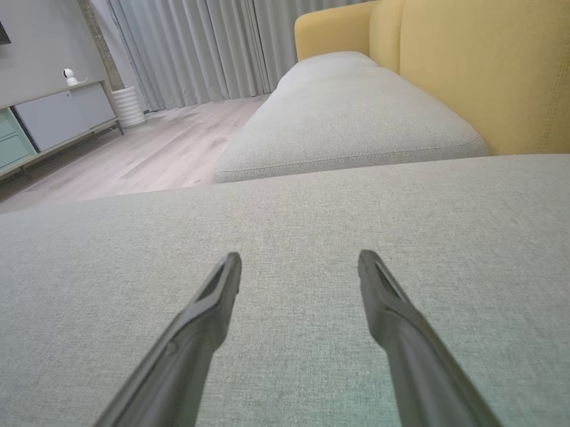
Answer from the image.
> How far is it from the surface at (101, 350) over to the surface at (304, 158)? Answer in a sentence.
Measured point to point, the surface at (101, 350) and the surface at (304, 158) are 45.3cm apart.
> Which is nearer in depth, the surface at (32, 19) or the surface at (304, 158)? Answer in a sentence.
Comparing the surface at (32, 19) with the surface at (304, 158), the nearer to the camera is the surface at (304, 158).
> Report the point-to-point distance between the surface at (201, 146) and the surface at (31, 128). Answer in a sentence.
Measured point to point, the surface at (201, 146) and the surface at (31, 128) are 113.0cm apart.
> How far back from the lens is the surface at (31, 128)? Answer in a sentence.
Relative to the camera, the surface at (31, 128) sits at a depth of 200.4cm.
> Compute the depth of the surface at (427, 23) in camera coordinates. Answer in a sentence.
The camera sees the surface at (427, 23) at a depth of 95.0cm.
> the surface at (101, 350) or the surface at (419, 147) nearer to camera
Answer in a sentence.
Between the surface at (101, 350) and the surface at (419, 147), the one more in the foreground is the surface at (101, 350).
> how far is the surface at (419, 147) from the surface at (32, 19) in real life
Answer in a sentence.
The actual distance between the surface at (32, 19) and the surface at (419, 147) is close to 331.1cm.
